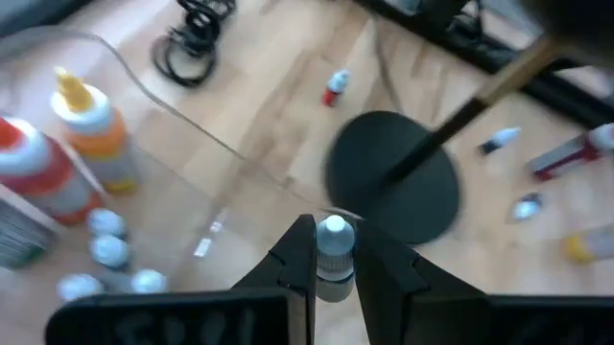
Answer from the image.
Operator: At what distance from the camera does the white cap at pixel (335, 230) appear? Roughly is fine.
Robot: 10 centimetres
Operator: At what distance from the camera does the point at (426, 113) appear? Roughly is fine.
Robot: 41 centimetres
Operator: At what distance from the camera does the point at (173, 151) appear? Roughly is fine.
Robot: 29 centimetres
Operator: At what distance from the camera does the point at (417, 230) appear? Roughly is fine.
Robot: 30 centimetres
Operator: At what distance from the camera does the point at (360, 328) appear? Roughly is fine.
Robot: 27 centimetres
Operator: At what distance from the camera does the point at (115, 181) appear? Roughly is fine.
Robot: 24 centimetres
